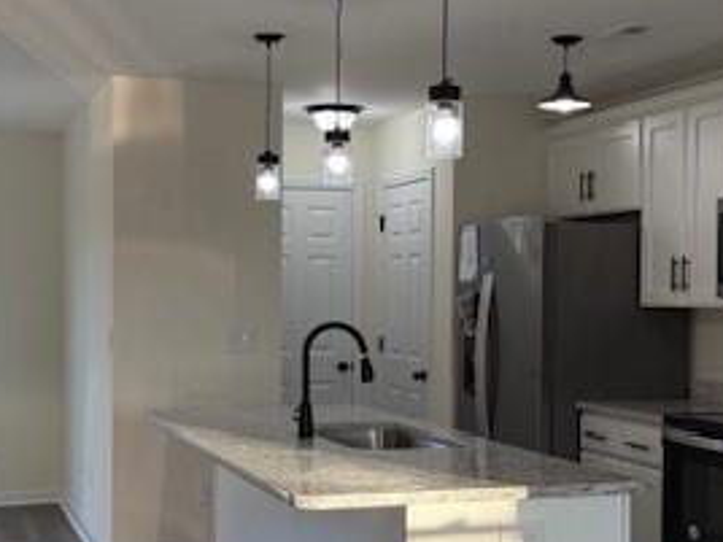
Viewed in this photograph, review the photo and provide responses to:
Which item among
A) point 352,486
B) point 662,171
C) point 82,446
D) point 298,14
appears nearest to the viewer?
point 352,486

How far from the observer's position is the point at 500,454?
3460mm

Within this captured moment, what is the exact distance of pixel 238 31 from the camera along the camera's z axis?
4.64 m

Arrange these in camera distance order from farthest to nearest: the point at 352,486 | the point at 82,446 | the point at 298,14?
the point at 82,446
the point at 298,14
the point at 352,486

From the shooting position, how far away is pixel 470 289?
5843 mm

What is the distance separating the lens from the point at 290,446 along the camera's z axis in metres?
3.61

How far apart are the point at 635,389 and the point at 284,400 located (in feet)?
7.69

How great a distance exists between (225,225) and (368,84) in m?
1.00

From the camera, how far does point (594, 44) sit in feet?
15.9

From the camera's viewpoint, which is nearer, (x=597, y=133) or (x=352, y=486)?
(x=352, y=486)

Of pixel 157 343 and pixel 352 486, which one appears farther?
pixel 157 343

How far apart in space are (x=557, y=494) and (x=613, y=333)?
2.65 m

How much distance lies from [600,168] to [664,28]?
129cm

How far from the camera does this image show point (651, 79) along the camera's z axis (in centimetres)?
565

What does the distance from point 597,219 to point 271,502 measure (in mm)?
2615

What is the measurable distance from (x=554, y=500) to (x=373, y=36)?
2.39 meters

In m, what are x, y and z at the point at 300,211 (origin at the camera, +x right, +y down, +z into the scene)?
(-0.38, -0.37, 7.31)

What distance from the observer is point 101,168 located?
5843 millimetres

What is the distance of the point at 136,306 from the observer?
220 inches

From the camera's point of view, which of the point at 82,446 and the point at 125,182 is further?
the point at 82,446

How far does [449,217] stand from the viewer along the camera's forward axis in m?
6.14

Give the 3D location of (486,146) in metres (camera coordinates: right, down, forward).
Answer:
(0.65, -0.64, 6.14)

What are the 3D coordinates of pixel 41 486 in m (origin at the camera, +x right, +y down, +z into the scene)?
(-2.07, 1.39, 7.43)
